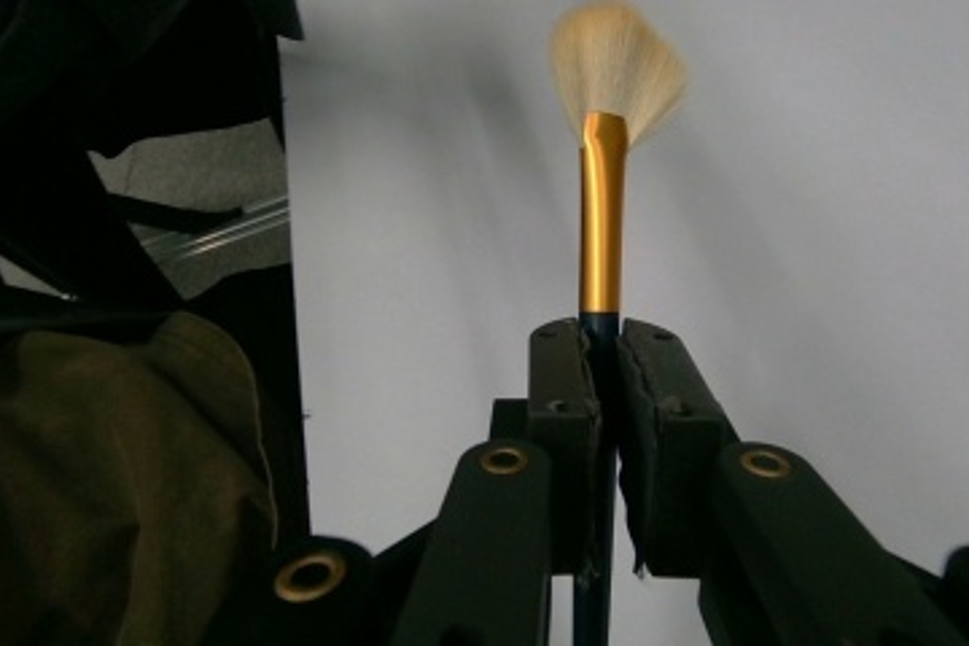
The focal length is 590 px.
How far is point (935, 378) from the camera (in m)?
0.18
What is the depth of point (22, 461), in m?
0.26
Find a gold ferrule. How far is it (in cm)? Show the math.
Location: (606, 130)
Edges: (601, 311), (604, 114)
Apparent size = √((604 − 601)² + (311 − 114)²) = 197 px
True size ≈ 3.0 cm
Depth = focal length × true size ÷ apparent size = 590 × 3.0 ÷ 197 = 9.0 cm
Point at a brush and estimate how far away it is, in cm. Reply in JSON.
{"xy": [617, 68], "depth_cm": 9.2}
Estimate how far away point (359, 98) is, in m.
0.32
